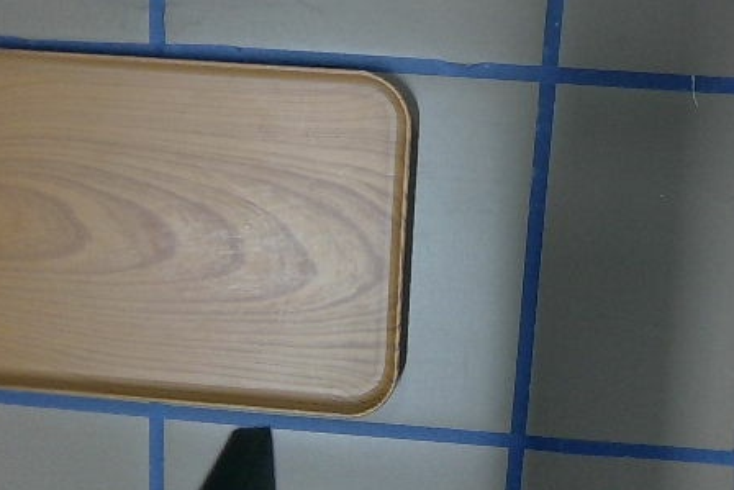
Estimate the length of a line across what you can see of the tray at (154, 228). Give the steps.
Real size: about 22.4 cm
Edges: (151, 397), (173, 62)
Size in the image = sqrt((173 - 151)^2 + (397 - 62)^2) = 336 px
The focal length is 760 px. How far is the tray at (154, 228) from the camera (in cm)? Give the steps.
Depth = focal length * real size / size in the image = 760 * 22.4 / 336 = 50.7 cm
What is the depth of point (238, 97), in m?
0.47
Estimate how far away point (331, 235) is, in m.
0.48
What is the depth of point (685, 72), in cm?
45.9
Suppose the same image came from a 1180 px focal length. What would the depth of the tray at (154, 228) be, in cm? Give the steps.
Depth = focal length * real size / size in the image = 1180 * 22.4 / 336 = 78.7 cm
